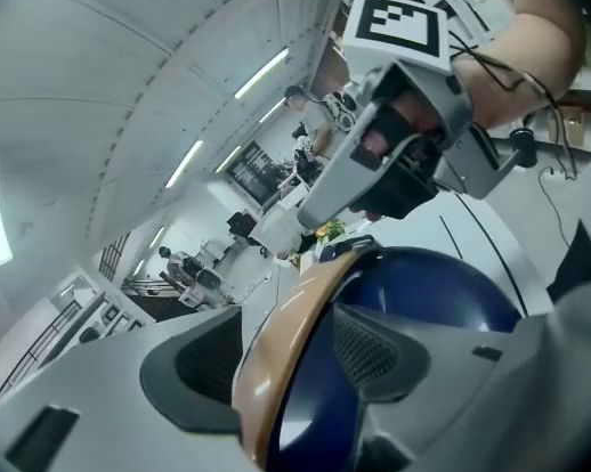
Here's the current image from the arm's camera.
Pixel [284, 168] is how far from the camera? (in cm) 568.5 centimeters.
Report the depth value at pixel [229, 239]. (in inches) 209.9 inches.
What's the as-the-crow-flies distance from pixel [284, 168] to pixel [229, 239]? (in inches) 121.2 inches.
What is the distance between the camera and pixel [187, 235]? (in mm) 4892 millimeters.
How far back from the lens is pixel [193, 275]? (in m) 2.745 meters.
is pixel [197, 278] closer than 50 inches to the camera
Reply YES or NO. NO.
